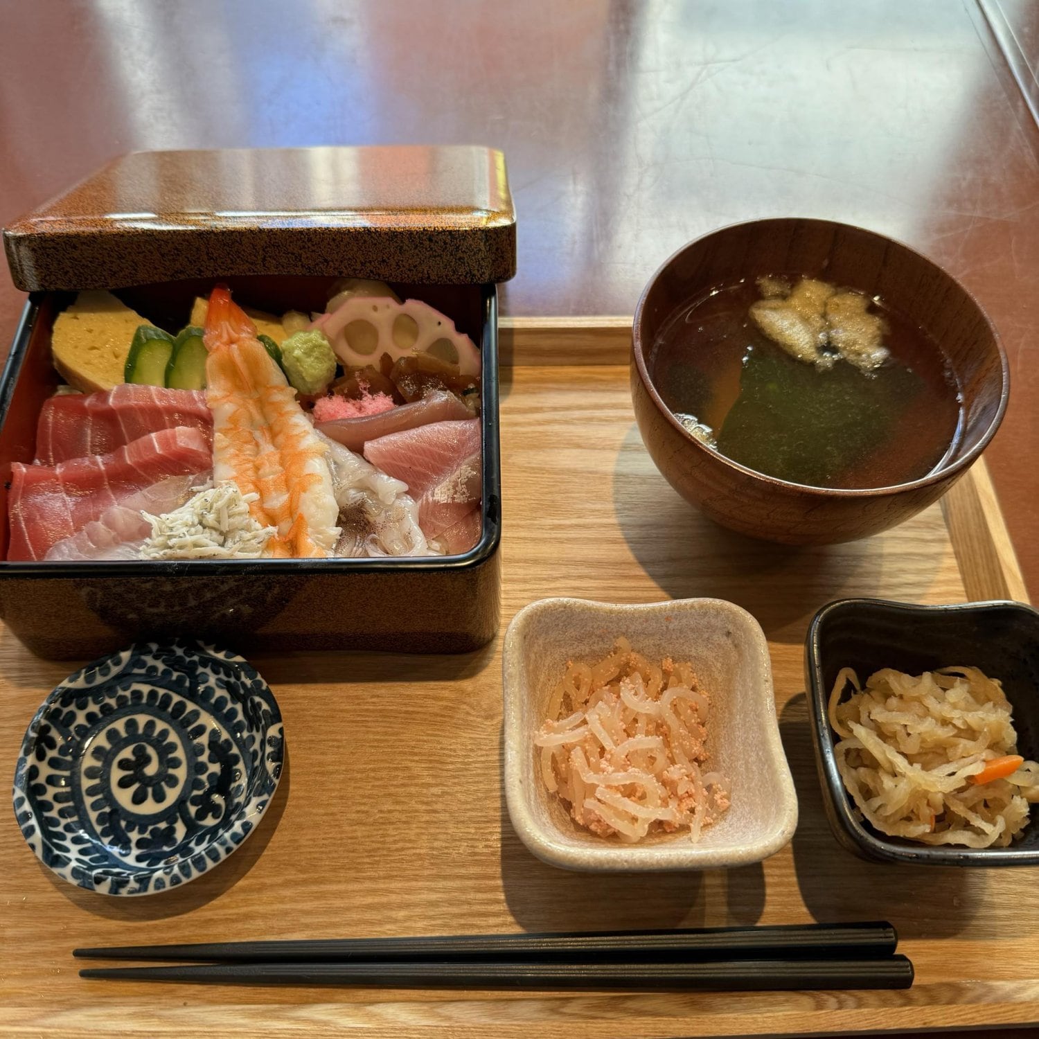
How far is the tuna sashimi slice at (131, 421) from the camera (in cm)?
35.0
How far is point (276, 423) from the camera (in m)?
0.35
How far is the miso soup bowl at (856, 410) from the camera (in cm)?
33.8
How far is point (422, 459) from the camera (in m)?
0.35
